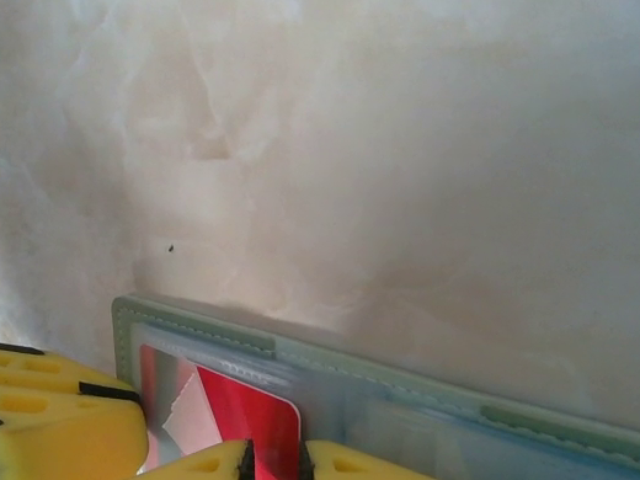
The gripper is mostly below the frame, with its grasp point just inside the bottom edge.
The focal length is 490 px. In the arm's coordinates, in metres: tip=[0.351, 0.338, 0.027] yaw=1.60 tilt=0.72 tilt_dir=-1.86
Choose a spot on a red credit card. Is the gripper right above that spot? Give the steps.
Red credit card: at (216, 408)
Where the gripper would land: (305, 443)
Gap right in the image ~ -0.027 m
Gap up in the image ~ -0.002 m
Image right, in the arm's axes = (cos(yaw), sin(yaw)) = (cos(1.60), sin(1.60)) = (-0.029, 1.000)
Image up, in the arm's axes = (-sin(yaw), cos(yaw)) = (-1.000, -0.029)
Move = gap right * image right + gap up * image up = -0.027 * (-0.029, 1.000) + (-0.002) * (-1.000, -0.029) = (0.003, -0.027) m
Target = tip + move = (0.351, 0.338) + (0.003, -0.027) = (0.354, 0.311) m
Distance to move = sqrt(0.003**2 + (-0.027)**2) = 0.027 m
Lined up (within 0.02 m)? 0.027 >= 0.02, so no
